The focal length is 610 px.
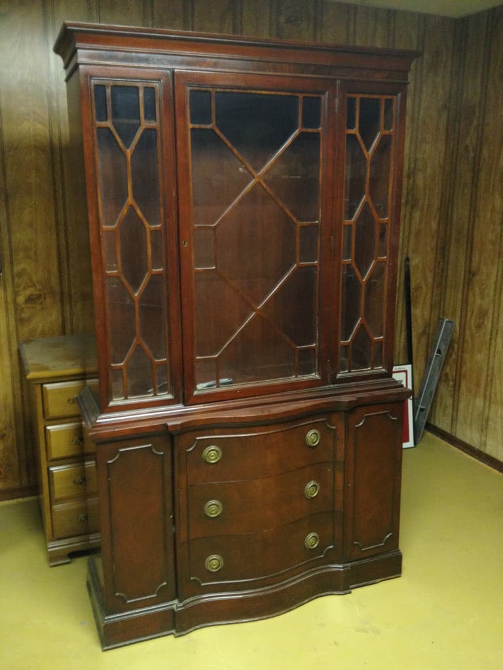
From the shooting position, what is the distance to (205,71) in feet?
6.15

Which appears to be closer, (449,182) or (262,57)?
(262,57)

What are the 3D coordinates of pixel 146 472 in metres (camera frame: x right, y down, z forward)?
(-0.35, 0.46, 2.03)

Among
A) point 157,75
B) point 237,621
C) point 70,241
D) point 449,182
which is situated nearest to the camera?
point 157,75

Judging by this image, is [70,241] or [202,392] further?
[70,241]

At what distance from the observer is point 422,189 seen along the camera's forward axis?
3475mm

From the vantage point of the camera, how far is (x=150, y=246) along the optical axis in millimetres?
1935

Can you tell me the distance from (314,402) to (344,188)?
2.52 ft

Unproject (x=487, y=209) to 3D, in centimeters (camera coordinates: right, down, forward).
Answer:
(126, -67, 324)

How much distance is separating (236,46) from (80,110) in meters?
0.52

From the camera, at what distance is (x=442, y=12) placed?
317cm

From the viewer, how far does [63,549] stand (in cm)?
251

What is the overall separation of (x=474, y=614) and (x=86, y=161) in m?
2.07

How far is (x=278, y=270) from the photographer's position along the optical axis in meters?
2.21

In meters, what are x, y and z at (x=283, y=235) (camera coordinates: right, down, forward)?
(0.12, -0.36, 2.20)

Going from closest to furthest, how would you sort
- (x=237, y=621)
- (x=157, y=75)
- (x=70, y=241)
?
(x=157, y=75), (x=237, y=621), (x=70, y=241)

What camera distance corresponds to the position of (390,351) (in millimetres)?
2352

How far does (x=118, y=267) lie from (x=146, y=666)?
4.28 feet

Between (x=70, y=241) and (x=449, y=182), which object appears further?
(x=449, y=182)

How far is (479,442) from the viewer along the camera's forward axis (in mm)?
3389

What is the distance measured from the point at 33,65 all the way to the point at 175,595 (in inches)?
87.2

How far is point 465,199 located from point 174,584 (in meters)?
2.54

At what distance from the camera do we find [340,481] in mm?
2291
